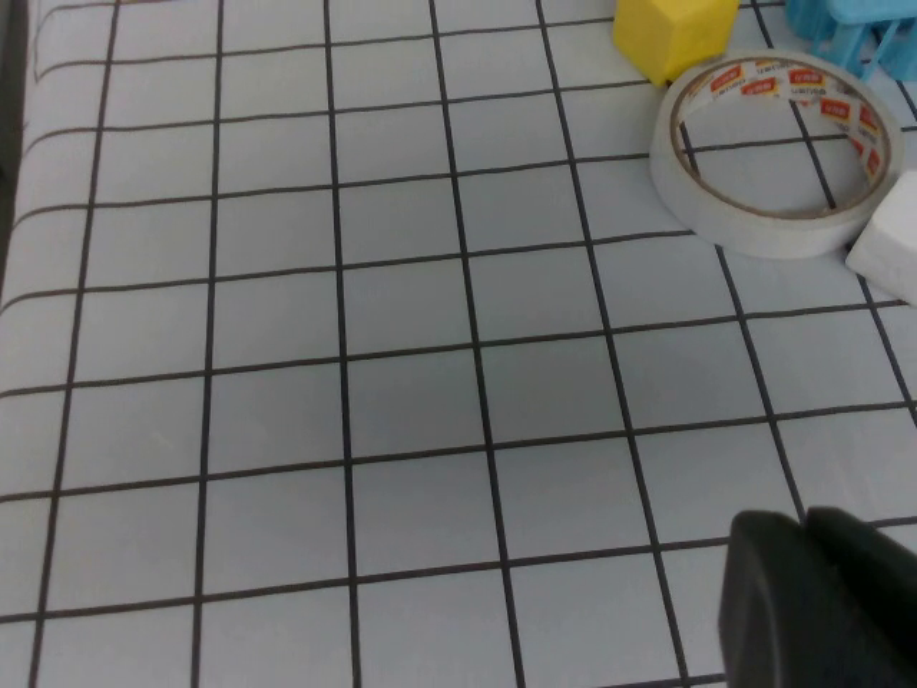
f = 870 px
Would the tape roll get closer to the centre if the camera's view shifted left?
Answer:
no
For someone standing behind the camera and facing the same way, is the yellow cube at (x=664, y=36) to their left or right of the tape roll?
Answer:
left
If the yellow cube at (x=664, y=36) were nudged away from the picture's centre line, which way would it travel, left or right?
Answer:
right
